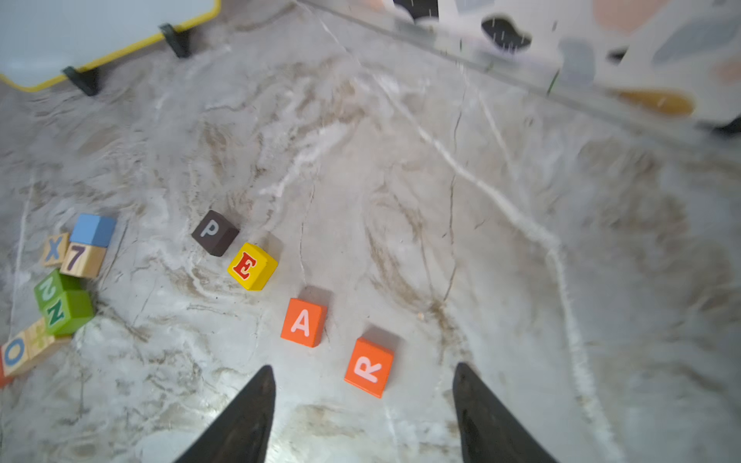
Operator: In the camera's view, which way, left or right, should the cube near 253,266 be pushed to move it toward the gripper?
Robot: Right
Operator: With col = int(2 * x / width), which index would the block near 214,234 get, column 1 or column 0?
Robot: Column 0
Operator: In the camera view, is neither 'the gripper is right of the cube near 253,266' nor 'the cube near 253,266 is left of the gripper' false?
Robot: Yes
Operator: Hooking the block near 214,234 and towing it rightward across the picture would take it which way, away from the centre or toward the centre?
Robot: Toward the centre
